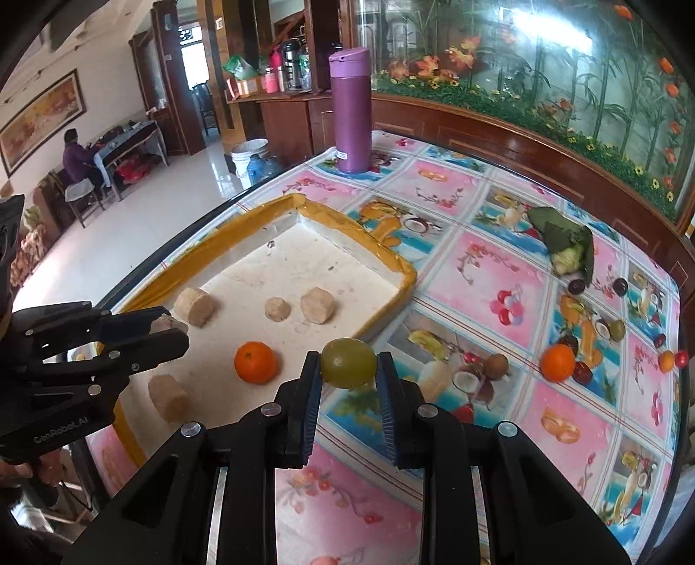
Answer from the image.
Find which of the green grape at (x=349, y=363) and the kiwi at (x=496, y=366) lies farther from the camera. kiwi
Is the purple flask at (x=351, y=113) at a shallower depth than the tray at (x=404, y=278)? no
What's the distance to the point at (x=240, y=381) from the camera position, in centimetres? 20.9
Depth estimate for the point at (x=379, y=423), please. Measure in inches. 7.3
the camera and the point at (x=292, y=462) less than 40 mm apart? no
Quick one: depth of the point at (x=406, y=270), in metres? 0.231
